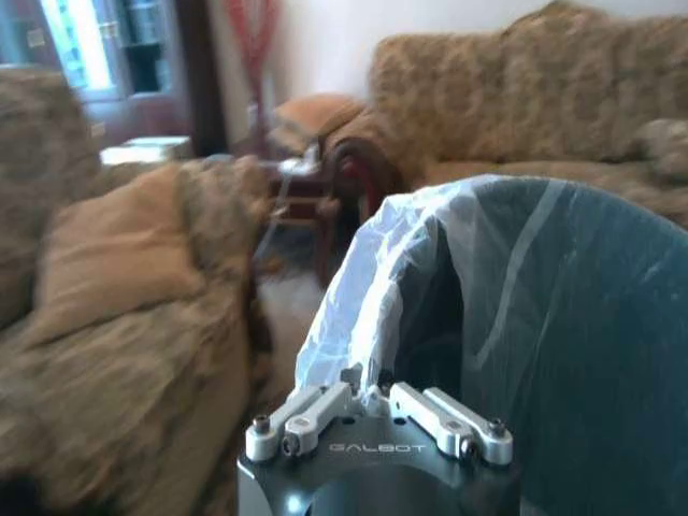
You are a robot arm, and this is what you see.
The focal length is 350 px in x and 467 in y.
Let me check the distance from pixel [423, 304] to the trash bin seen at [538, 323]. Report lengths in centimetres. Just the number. 8.6
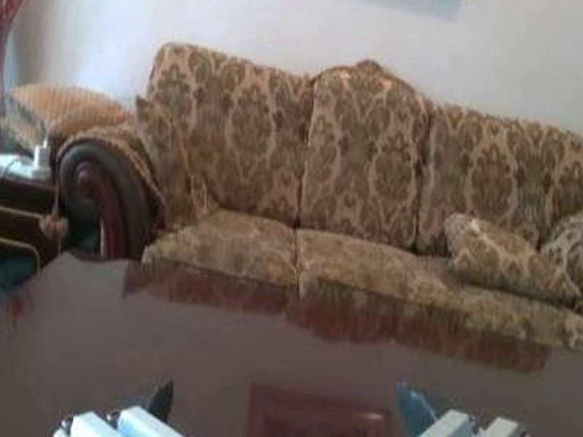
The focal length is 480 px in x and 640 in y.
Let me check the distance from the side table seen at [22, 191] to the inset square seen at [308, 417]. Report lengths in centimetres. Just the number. 137.5
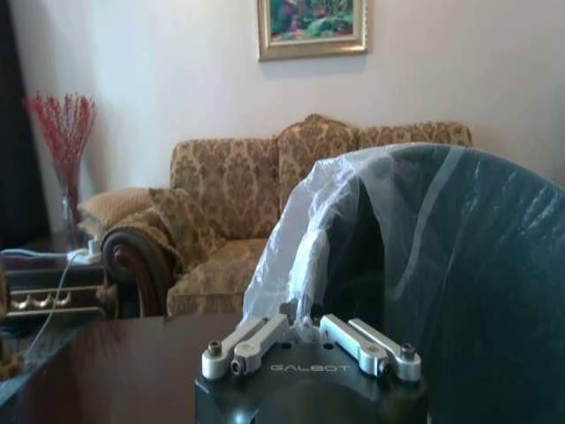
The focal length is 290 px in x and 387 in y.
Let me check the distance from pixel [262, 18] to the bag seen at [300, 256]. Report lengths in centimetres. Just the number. 216.7
